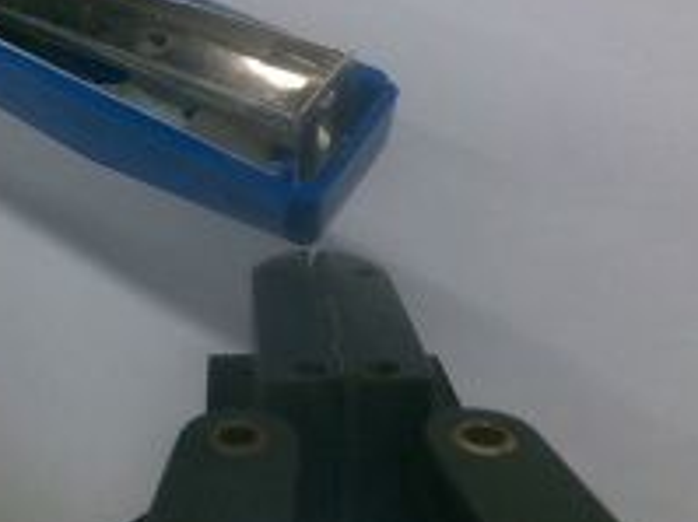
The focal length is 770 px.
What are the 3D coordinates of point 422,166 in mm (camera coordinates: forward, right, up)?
(142, 13, 17)

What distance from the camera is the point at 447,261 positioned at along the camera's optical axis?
0.433 ft

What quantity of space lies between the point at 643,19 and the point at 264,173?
111 mm

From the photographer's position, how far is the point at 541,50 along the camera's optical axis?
0.161 metres

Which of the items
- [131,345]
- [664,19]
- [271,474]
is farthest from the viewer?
[664,19]

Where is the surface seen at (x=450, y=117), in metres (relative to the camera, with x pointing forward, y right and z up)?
(0.149, 0.019, 0.027)

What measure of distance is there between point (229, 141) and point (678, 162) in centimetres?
9.2

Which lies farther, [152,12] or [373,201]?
[373,201]

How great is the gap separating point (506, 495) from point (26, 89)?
8.5 centimetres

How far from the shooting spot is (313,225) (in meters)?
0.098

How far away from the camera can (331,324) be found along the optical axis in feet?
0.285

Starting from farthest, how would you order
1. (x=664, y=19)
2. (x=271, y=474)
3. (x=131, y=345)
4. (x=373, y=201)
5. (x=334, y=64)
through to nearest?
(x=664, y=19) > (x=373, y=201) > (x=131, y=345) > (x=334, y=64) > (x=271, y=474)

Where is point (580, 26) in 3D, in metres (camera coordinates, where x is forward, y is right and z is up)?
(0.166, 0.047, 0.049)

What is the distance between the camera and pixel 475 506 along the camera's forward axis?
6.3 centimetres

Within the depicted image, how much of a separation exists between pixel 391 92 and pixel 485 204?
0.043 meters

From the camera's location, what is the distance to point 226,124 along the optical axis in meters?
0.095

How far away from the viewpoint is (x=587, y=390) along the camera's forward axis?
122mm

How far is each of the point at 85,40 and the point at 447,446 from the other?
0.238 ft

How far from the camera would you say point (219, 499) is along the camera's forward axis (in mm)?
61

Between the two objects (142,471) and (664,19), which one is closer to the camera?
(142,471)

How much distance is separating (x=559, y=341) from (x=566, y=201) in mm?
28

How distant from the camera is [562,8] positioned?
0.168 m
